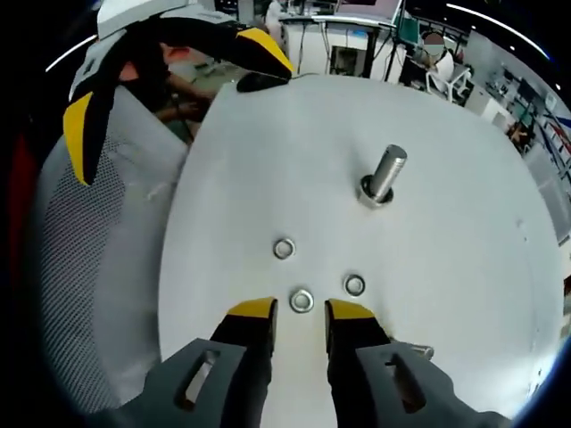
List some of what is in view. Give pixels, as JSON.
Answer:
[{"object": "small bolt", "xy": [421, 350]}]

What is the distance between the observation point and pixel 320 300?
0.449 feet

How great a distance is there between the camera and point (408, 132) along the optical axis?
0.243 m

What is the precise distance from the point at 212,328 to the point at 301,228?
116mm

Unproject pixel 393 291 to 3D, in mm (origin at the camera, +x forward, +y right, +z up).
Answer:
(137, 85, -63)

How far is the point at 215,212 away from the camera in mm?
176

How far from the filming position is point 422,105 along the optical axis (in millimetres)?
308

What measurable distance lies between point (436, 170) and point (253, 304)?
0.273m

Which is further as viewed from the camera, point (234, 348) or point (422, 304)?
point (422, 304)

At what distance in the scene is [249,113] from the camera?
263 millimetres

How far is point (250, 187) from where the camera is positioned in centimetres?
19.0

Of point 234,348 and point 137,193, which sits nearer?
point 234,348

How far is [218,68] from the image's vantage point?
2445mm

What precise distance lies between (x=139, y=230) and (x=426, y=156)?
0.386 m

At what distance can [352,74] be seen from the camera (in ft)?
5.911

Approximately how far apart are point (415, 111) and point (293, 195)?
34.0 centimetres

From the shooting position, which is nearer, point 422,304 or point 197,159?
point 422,304

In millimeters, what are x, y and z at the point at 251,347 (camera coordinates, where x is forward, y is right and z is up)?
(65, -18, -55)
